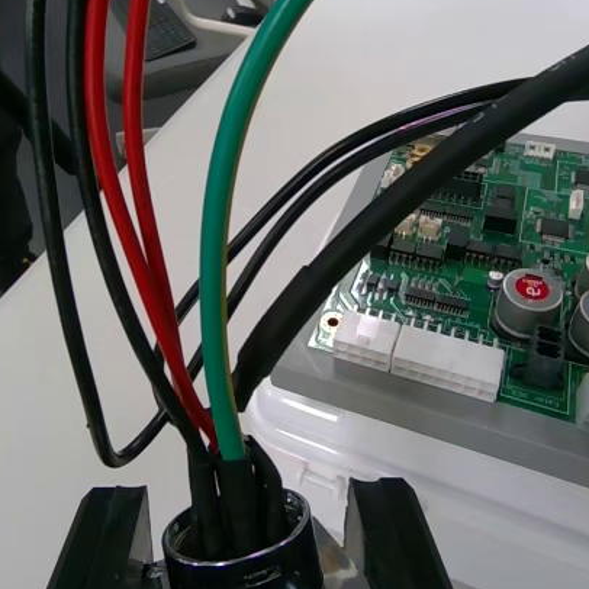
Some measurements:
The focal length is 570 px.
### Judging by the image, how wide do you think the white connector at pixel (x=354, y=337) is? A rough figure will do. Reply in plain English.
Measured across, the white connector at pixel (x=354, y=337) comes to 2 centimeters.

